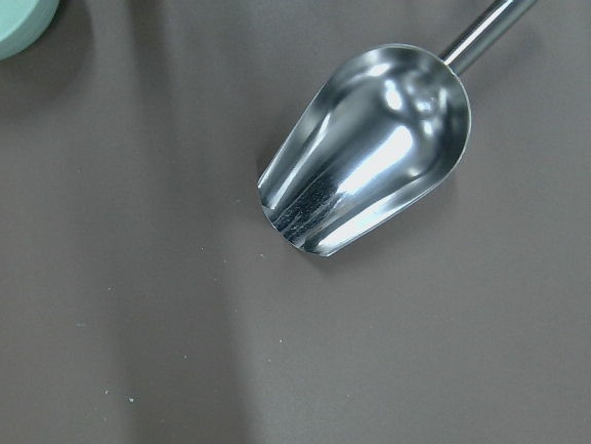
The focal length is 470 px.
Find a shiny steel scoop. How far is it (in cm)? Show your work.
Location: (377, 144)
Edge pixels: (350, 60), (456, 166)
Apparent size = sqrt((456 - 350)^2 + (166 - 60)^2) = 150 px
Physical size ≈ 9.4 cm
Depth = focal length * physical size / apparent size = 470 * 9.4 / 150 = 29.5 cm
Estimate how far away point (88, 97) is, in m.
0.35
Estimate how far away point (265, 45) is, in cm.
34.1
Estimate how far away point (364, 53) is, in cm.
29.6
